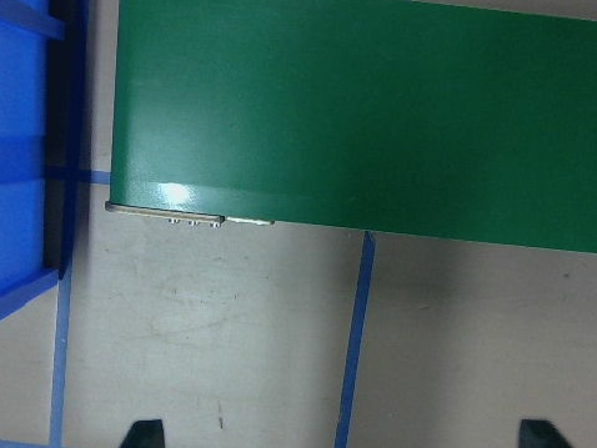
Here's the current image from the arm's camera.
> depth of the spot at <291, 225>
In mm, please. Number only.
460
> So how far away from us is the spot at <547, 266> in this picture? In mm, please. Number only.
462
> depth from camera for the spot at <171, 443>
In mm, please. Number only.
490
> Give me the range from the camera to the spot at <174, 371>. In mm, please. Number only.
480
